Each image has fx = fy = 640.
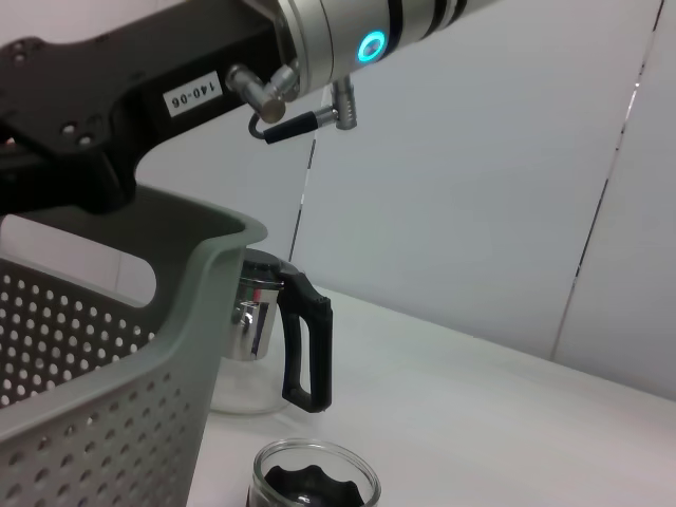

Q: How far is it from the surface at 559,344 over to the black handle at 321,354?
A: 46.2 cm
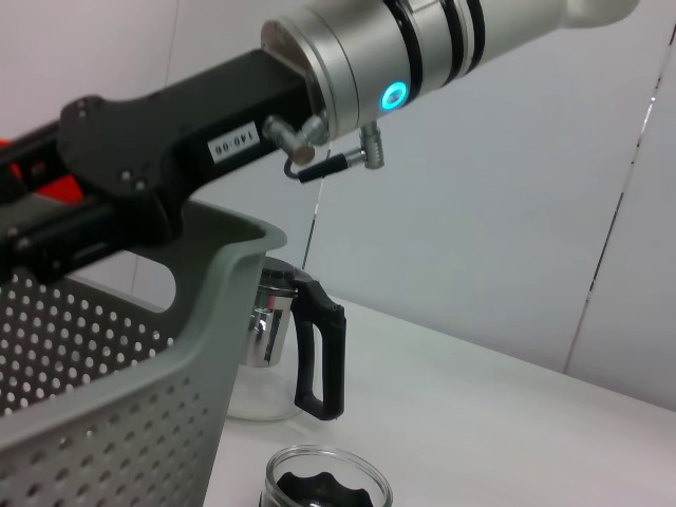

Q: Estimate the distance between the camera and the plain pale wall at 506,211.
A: 83.1 cm
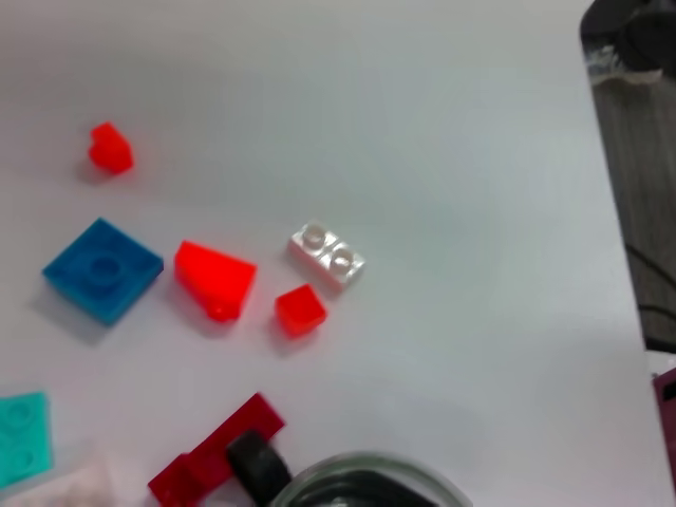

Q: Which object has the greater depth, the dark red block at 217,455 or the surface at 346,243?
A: The surface at 346,243
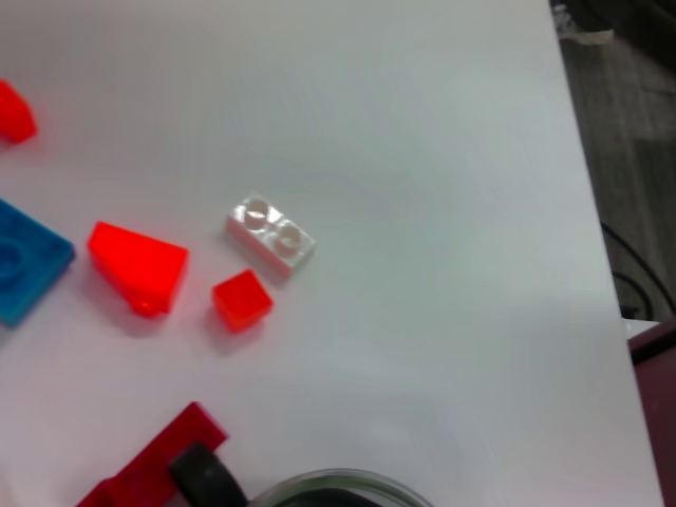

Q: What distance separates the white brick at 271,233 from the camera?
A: 23.4 cm
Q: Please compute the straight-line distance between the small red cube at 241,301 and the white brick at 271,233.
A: 3.0 cm
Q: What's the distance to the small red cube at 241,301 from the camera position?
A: 21.7 cm
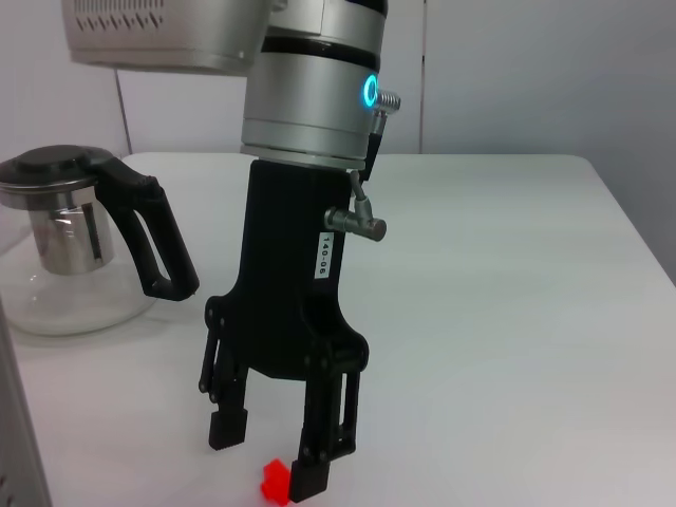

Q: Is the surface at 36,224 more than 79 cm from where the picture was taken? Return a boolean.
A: False
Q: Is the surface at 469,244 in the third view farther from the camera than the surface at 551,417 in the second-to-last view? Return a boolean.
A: True
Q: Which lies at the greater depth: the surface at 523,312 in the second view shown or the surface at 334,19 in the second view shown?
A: The surface at 523,312 in the second view shown
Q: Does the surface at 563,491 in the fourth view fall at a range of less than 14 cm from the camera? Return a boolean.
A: False
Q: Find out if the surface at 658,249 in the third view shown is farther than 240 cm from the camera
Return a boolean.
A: False
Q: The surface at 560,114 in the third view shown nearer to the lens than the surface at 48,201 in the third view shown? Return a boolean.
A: False
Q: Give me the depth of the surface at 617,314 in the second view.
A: 80.5 cm
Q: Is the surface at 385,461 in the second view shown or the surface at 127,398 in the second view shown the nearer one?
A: The surface at 127,398 in the second view shown
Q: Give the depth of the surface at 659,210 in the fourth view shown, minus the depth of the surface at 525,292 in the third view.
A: 106.5 cm
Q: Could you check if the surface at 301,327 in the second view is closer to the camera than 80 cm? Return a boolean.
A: True
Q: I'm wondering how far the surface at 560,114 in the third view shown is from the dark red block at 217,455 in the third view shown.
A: 24.8 cm
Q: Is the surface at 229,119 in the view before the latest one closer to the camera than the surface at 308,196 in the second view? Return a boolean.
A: True
